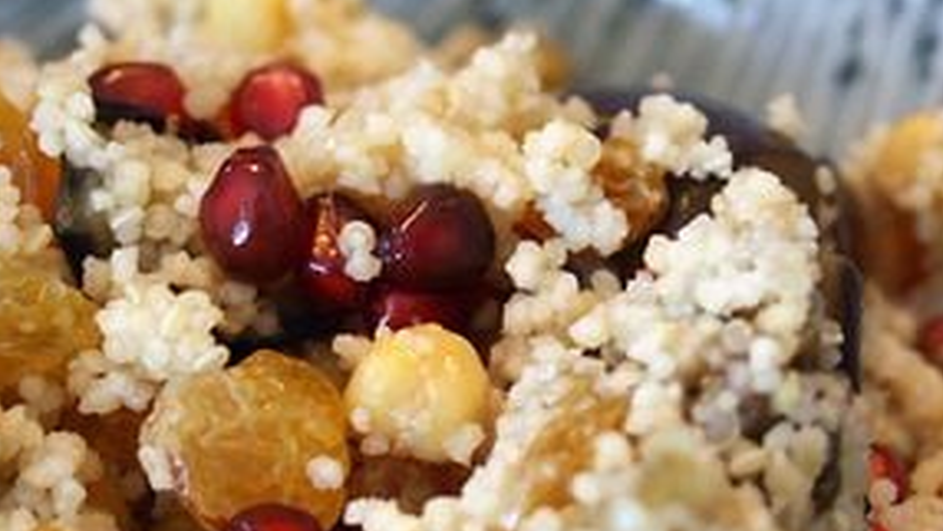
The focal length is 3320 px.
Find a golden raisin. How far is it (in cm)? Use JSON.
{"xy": [252, 440], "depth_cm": 23.7}
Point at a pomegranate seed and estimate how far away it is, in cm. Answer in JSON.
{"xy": [255, 216], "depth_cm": 24.7}
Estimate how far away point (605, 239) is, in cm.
24.9
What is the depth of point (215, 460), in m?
0.236
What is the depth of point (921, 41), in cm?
31.5
